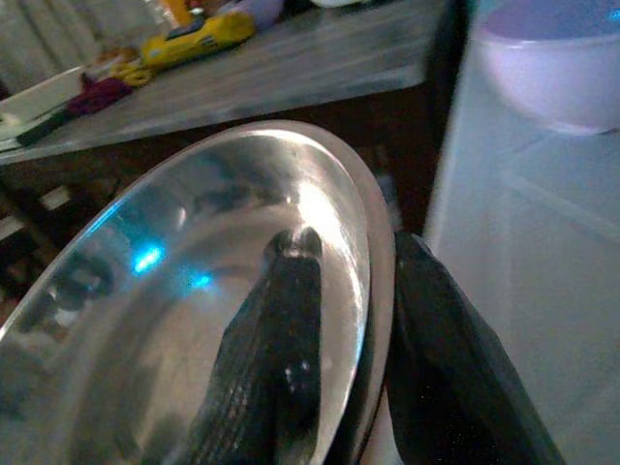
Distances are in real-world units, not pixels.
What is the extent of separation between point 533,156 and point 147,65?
2.867 feet

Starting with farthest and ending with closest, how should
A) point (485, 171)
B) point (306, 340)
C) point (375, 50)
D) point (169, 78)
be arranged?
point (169, 78) → point (375, 50) → point (485, 171) → point (306, 340)

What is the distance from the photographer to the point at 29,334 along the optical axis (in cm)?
16.8

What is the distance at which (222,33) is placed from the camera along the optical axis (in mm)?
791

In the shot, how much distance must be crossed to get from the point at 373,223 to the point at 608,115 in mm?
172

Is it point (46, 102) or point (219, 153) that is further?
point (46, 102)

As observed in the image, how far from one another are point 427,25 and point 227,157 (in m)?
0.442

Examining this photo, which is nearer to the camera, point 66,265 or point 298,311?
point 298,311

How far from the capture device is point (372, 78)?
0.404 meters

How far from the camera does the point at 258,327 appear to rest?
2.54 inches

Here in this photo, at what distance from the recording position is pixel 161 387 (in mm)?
154

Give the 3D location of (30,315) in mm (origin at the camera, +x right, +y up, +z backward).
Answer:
(-122, -39, -170)

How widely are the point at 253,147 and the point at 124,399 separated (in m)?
0.117

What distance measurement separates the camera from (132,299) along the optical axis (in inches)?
7.25

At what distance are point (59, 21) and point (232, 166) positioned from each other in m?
1.435

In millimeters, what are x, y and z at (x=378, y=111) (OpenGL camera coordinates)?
(76, 125, -422)

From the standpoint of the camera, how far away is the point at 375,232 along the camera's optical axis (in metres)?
0.088

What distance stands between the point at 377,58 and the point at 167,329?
0.396 m

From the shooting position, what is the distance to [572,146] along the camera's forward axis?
0.675ft

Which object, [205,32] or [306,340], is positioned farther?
[205,32]

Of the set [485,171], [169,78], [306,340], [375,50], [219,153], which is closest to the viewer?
[306,340]

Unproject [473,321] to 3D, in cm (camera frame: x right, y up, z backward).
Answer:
(2.8, -1.6, -6.6)

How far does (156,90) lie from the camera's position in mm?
759
